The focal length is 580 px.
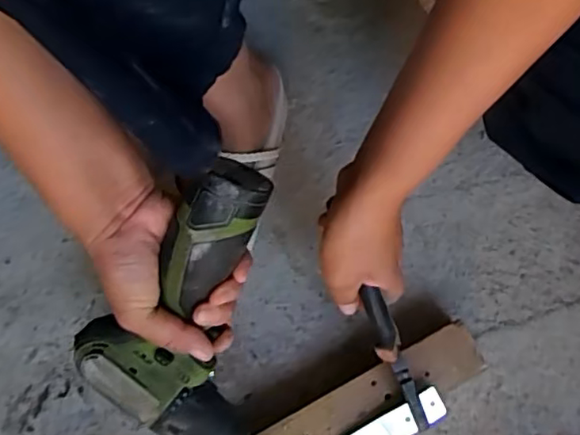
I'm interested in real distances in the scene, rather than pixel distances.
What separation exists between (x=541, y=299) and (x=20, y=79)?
0.448 metres

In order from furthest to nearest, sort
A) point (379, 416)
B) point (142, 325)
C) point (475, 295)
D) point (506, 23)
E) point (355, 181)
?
point (475, 295) > point (379, 416) > point (142, 325) > point (355, 181) > point (506, 23)

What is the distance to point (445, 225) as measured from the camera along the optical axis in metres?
0.560

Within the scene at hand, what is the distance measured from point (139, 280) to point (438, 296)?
0.270 metres

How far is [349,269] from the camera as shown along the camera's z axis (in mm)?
402

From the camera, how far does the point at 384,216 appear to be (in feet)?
1.265

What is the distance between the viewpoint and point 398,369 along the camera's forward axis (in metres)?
0.453

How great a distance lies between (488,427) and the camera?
0.499 m

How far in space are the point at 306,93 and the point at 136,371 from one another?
0.314 meters

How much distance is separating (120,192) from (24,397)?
0.257 m

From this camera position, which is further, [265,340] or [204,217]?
[265,340]

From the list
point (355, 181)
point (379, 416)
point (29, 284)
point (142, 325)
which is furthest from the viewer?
point (29, 284)

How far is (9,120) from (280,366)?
298 millimetres

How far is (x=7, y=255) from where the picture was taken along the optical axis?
0.607 metres

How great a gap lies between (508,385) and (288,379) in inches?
7.69

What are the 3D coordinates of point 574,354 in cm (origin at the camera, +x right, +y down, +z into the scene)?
(26.0, 12.6, 50.0)

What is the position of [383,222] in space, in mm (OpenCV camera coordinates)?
(65, 3, 388)

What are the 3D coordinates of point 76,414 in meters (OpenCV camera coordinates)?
(-0.172, 0.163, 0.556)

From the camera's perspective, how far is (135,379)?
0.445 metres

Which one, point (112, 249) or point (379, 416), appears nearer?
point (112, 249)

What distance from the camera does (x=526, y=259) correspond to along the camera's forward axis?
53.4cm

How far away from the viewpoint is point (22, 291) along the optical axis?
597mm
